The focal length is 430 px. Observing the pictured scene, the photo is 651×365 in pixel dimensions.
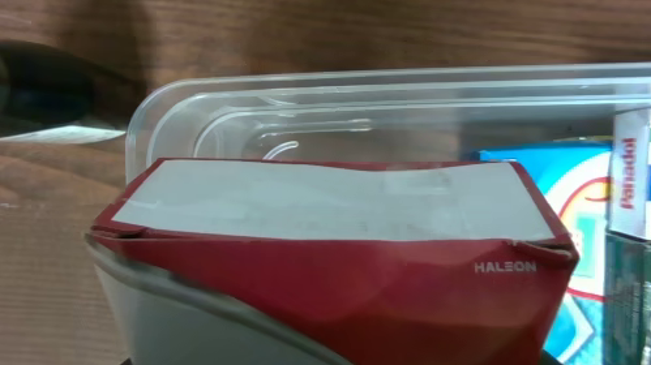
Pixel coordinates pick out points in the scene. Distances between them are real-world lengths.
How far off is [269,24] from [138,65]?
0.069 meters

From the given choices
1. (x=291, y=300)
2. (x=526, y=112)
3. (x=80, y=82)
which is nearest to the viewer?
(x=291, y=300)

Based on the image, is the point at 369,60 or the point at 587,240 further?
the point at 369,60

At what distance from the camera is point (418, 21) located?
21.2 centimetres

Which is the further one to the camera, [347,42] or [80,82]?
[347,42]

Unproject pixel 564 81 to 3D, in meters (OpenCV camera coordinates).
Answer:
(0.068, -0.029, 0.120)

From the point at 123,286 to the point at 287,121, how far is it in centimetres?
16.4

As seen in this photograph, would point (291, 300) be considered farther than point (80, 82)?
No

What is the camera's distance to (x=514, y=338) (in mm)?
60

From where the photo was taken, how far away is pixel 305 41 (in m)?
0.213

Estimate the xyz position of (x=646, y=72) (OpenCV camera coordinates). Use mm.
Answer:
(89, -31, 117)

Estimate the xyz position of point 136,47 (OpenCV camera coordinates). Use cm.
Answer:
(-9.5, -6.8, 21.3)

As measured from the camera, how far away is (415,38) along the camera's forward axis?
213 mm

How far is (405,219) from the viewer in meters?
0.065

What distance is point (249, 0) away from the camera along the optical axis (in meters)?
0.212

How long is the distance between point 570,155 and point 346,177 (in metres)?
0.150

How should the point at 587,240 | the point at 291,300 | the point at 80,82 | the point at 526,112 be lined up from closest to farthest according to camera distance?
1. the point at 291,300
2. the point at 80,82
3. the point at 587,240
4. the point at 526,112

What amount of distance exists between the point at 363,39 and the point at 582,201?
0.127 metres

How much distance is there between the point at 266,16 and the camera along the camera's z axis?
0.696 ft

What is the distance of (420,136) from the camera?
21.4cm

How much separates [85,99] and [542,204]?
0.548 ft

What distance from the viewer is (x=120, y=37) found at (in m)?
0.213

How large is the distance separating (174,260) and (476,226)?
44mm
